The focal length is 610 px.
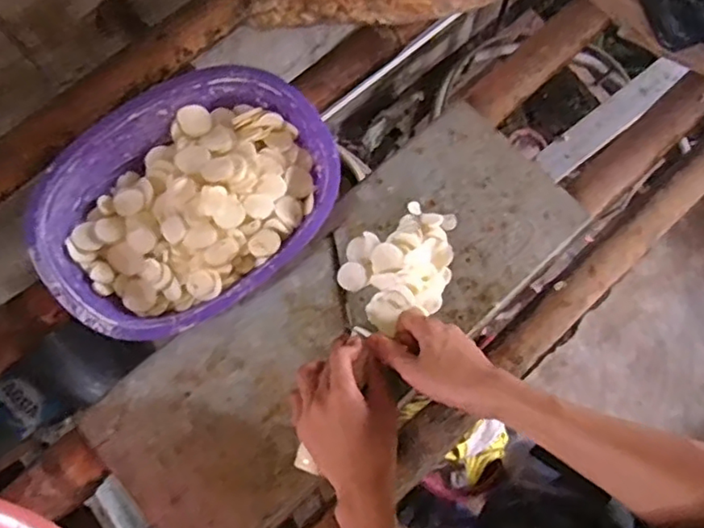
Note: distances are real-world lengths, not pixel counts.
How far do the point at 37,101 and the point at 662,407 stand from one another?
149.4 cm

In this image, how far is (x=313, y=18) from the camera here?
74.7 centimetres

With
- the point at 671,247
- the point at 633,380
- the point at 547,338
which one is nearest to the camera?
the point at 547,338

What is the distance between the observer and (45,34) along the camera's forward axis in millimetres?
780

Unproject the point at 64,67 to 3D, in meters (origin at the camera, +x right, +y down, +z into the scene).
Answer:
(-0.374, -0.258, 0.834)

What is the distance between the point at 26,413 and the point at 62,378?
0.083 meters

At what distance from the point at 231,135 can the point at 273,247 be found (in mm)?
136

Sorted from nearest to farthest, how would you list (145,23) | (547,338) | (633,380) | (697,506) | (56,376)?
1. (697,506)
2. (547,338)
3. (145,23)
4. (56,376)
5. (633,380)

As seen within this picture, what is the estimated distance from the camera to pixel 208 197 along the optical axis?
2.054 ft

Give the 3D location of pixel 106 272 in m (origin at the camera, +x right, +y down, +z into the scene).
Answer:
(-0.252, 0.009, 0.653)

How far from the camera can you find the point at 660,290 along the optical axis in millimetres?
1683

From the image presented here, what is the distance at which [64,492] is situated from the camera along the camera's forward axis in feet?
1.977

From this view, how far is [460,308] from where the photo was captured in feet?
2.083

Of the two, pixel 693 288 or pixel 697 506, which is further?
pixel 693 288

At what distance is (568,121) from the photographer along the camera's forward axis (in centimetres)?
178.0

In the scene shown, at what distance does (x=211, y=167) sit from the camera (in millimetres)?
639

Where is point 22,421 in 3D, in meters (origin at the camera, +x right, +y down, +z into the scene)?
(-0.575, 0.278, 1.115)

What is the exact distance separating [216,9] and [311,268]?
1.182 ft

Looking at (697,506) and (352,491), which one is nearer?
(697,506)

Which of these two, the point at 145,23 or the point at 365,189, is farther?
the point at 145,23

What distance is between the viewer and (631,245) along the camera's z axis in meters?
0.681

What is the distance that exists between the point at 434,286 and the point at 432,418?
13.6 centimetres

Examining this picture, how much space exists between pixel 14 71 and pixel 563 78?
4.717 ft
